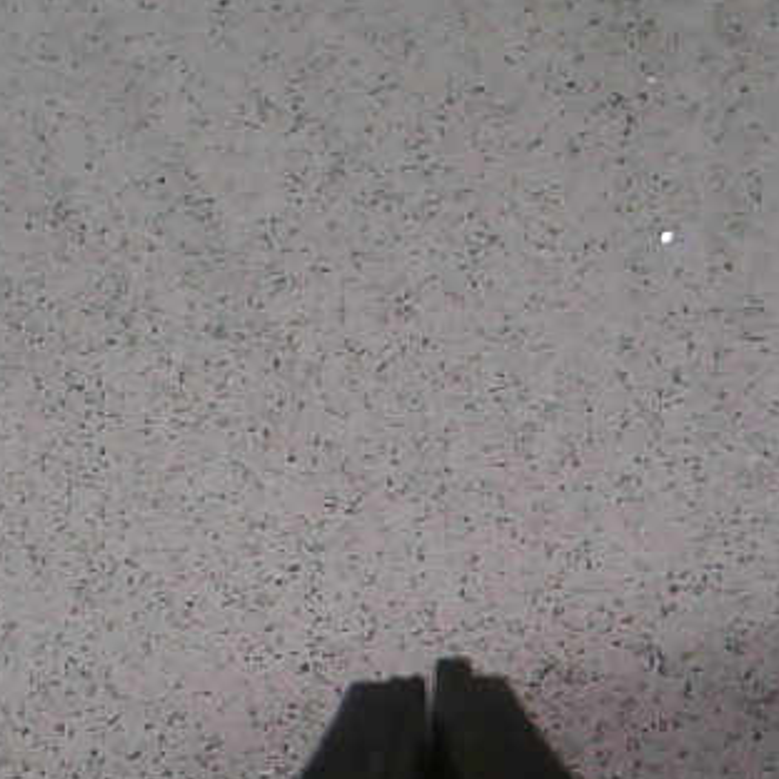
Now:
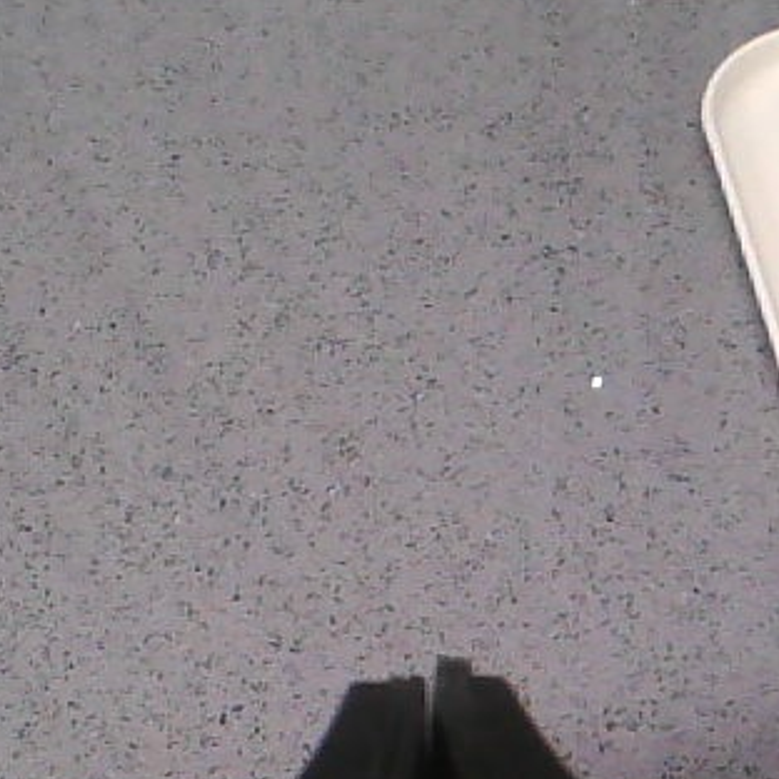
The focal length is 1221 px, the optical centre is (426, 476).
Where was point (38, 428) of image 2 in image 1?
[88, 286]
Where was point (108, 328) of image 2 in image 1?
[157, 183]
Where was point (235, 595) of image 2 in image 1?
[291, 456]
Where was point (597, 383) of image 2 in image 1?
[667, 238]
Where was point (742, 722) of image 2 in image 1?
out of view
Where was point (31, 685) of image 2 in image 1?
[86, 543]
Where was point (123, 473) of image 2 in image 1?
[175, 332]
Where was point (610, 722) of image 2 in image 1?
[674, 586]
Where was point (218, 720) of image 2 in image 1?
[274, 580]
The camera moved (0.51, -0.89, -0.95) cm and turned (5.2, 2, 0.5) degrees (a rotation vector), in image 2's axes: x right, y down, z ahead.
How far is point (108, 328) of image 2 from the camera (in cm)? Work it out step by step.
Match in image 1: (157, 183)
Lens distortion: small
Corrected for the turn = (157, 183) rotated by (-5.2, -2, -0.5) degrees = (115, 299)
Parallax in y = 299 - 328 = -29 px
Pixels from centre = 299 - 476 = -177 px
Depth = (focal length * move down - pixels from centre * move ahead) / parallax = (1221 * (-0.89) - (-177) * (-0.95)) / (-29) = (-1086.69 - 168.15) / (-29) = -1254.84 / (-29) = 43.3 cm
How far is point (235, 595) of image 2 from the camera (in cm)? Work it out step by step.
Match in image 1: (291, 456)
Lens distortion: small
Corrected for the turn = (291, 456) rotated by (-5.2, -2, -0.5) degrees = (248, 569)
Parallax in y = 569 - 595 = -26 px
Pixels from centre = 569 - 476 = 93 px
Depth = (focal length * move down - pixels from centre * move ahead) / parallax = (1221 * (-0.89) - 93 * (-0.95)) / (-26) = (-1086.69 - (-88.35)) / (-26) = -998.34 / (-26) = 38.4 cm
